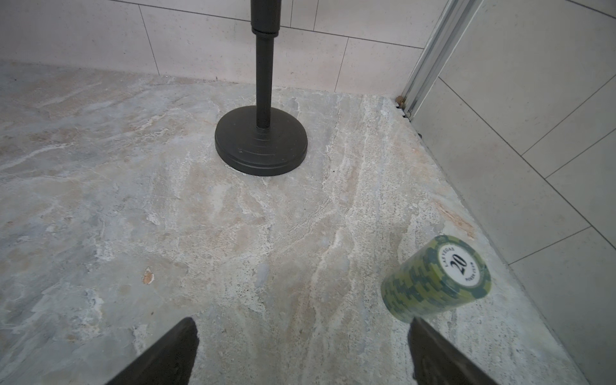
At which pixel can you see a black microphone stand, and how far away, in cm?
(262, 140), 25.3 centimeters
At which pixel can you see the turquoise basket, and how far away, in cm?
turquoise basket not visible
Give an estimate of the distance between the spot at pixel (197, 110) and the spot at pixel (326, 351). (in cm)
~30.7 centimeters
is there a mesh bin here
no
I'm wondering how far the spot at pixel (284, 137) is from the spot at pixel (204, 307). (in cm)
~18.8 centimeters
